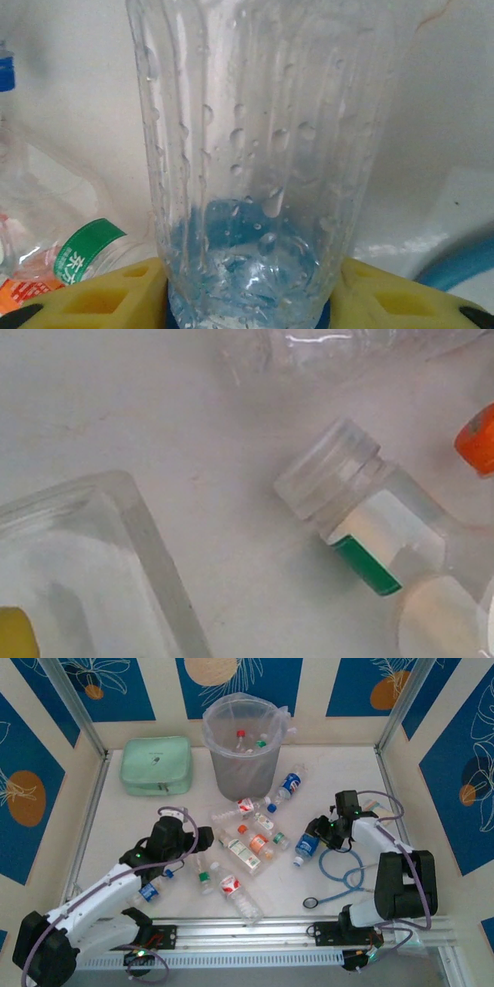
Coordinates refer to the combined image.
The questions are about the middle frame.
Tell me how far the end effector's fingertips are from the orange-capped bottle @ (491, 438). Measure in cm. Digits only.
16.7
